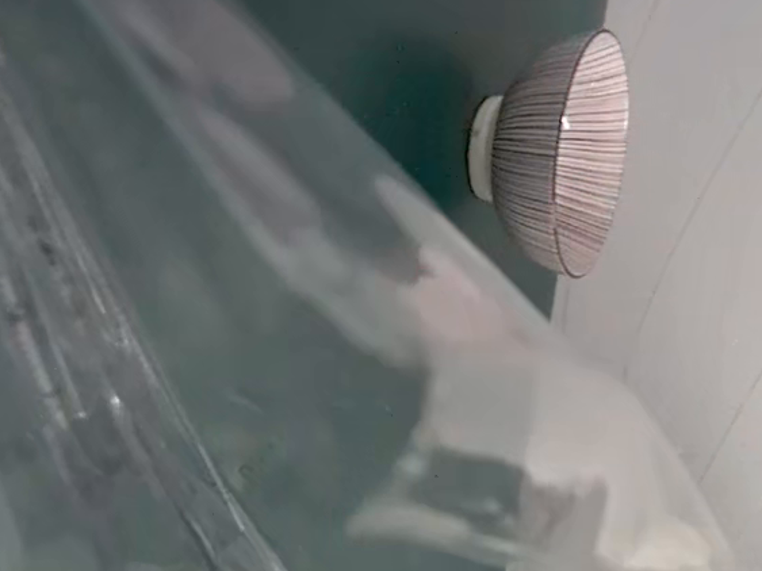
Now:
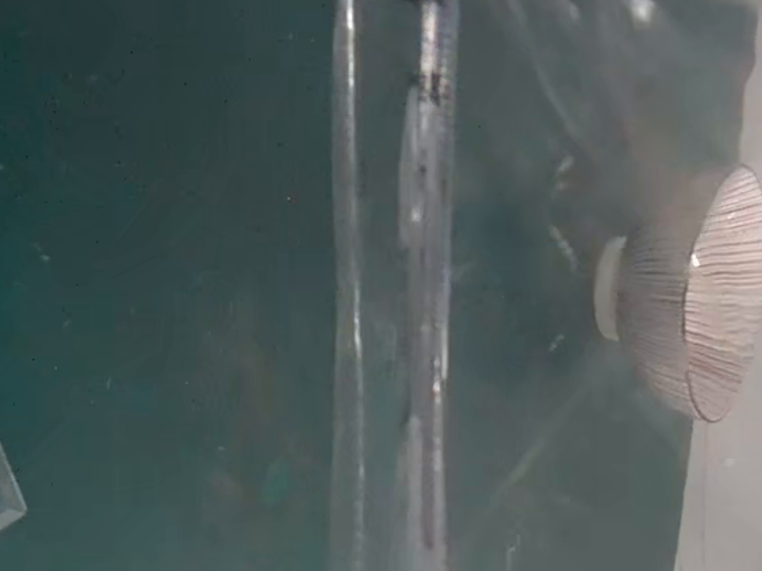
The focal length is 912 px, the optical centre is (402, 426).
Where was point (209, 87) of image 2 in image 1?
out of view
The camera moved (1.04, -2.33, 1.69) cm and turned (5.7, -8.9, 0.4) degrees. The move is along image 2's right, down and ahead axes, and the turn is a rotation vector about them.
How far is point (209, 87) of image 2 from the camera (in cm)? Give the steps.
In image 1: out of view, so can't triangulate
Depth by eye ≈ 24.2 cm
